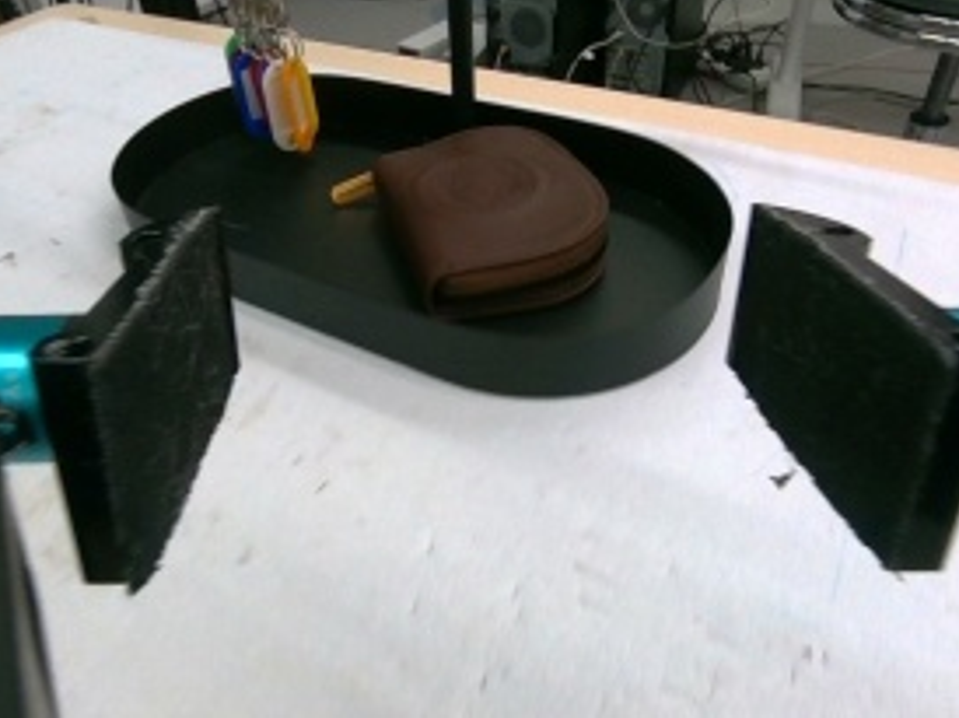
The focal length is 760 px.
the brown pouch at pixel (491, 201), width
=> 84 mm.
